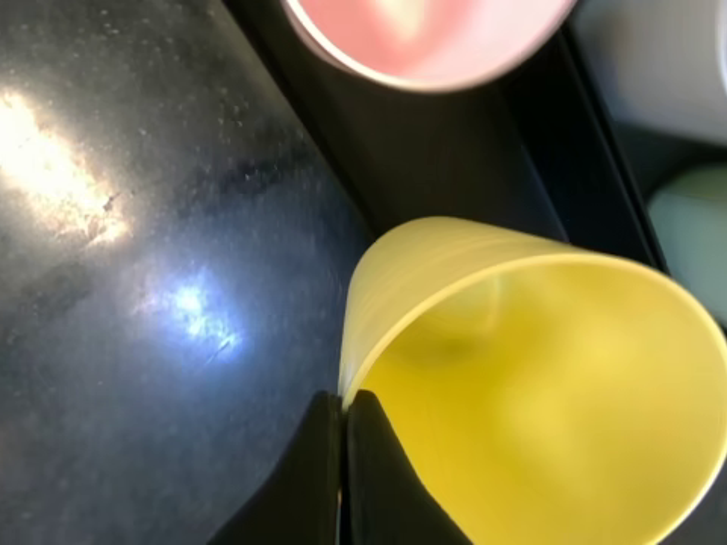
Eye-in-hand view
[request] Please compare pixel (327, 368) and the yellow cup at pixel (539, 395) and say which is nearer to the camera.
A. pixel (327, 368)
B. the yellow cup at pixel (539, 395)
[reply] B. the yellow cup at pixel (539, 395)
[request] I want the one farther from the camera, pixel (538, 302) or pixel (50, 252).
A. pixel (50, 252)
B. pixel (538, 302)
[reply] A. pixel (50, 252)
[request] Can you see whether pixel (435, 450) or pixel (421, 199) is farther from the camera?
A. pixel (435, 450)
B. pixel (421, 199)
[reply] B. pixel (421, 199)
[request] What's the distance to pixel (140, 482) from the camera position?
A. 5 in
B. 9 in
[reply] B. 9 in
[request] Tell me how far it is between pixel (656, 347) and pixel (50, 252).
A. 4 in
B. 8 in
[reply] B. 8 in
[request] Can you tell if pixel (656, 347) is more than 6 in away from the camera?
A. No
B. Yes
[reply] A. No
